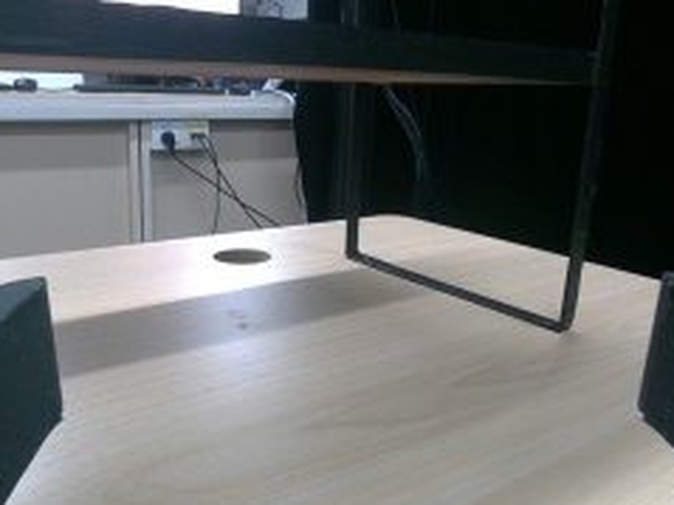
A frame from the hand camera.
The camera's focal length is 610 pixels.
- nearest to cam (point (599,433)|point (111,128)): Point (599,433).
- point (322,289) distance to camera: 60.3 cm.
- point (117,385) z distance from camera: 38.5 cm.
- 3D distance between point (599,433) and point (111,128): 152.0 cm.
